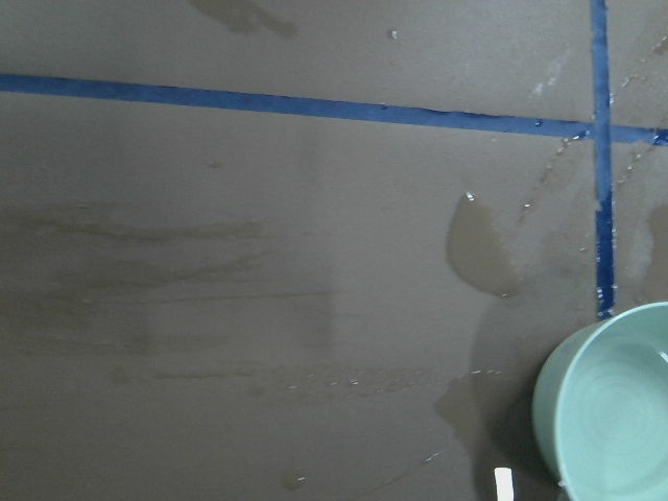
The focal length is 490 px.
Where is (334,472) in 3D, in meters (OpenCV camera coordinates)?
(0.000, 0.113, 0.250)

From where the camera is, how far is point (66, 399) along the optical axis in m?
0.244

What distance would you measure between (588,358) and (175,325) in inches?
8.63

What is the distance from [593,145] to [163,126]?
24.0cm

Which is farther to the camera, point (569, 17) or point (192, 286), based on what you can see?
point (569, 17)

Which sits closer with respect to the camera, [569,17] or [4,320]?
[4,320]

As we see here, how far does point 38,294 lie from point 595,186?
0.307 meters

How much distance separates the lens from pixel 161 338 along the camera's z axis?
250 mm

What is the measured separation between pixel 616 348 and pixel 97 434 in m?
0.274

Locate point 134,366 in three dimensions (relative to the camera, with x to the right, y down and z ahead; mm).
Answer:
(-102, 58, 248)

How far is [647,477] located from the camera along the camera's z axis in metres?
0.256

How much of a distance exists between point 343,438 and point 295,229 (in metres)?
0.113

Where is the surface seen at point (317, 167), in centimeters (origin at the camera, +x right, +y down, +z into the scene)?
(-0.9, -4.7, 26.5)

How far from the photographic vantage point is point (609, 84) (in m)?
0.281

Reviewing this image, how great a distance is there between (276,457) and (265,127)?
17.4 cm

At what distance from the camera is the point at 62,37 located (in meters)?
0.261

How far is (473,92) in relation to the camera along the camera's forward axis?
275mm

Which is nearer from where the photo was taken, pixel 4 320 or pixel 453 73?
pixel 4 320

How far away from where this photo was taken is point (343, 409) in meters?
0.253

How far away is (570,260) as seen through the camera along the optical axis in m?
0.270

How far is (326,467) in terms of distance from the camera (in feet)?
0.821
